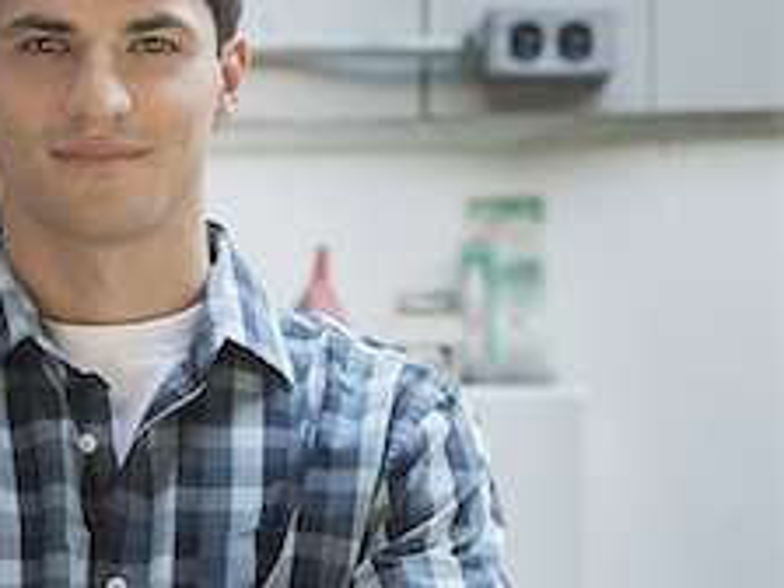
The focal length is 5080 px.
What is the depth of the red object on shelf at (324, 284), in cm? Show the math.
Endpoints: (321, 245), (321, 316)
Real span ≈ 8.7 cm
Apparent span = 316 − 245 = 71 px
Depth = focal length × real span ÷ apparent span = 5080 × 8.7 ÷ 71 = 622.5 cm
